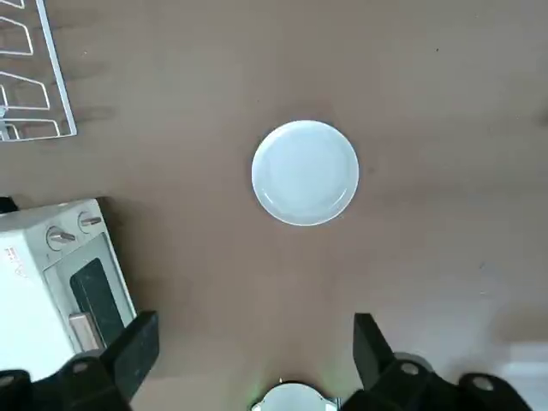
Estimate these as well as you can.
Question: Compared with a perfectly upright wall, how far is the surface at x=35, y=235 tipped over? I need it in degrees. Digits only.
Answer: 0

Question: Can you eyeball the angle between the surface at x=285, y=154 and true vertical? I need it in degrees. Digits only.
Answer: 88

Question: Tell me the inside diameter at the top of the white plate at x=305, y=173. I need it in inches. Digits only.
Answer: 7

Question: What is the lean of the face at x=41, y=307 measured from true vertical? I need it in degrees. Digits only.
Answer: 88

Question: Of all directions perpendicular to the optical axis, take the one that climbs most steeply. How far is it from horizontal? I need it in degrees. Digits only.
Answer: 16

